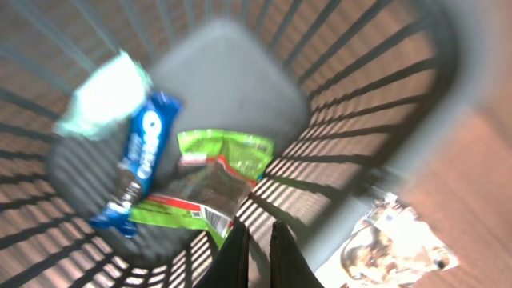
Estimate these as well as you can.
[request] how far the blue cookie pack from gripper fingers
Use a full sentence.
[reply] The Euclidean distance from the gripper fingertips to the blue cookie pack is 11.3 inches.
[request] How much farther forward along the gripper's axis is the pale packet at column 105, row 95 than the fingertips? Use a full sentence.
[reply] The remaining forward travel before the fingers are even with the pale packet at column 105, row 95 is 9.2 inches.
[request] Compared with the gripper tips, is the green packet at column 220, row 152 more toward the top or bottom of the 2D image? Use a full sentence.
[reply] The green packet at column 220, row 152 is nearer the top of the 2D image than the gripper tips.
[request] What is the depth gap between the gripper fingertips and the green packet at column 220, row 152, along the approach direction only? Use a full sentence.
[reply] In the gripper's forward direction, the gap from the tips to the green packet at column 220, row 152 measures 9.6 inches.
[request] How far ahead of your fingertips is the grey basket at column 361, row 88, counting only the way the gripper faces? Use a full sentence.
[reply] Depth-wise, along the approach, the grey basket lies in front of the fingers by 8.9 inches.
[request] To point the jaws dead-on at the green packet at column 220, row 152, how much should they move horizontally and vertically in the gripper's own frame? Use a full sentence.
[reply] The sideways and vertical offset from the gripper's axis to the green packet at column 220, row 152 is 2.0 inches to the left and 3.7 inches down.
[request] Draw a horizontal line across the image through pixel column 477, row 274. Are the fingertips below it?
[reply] No.
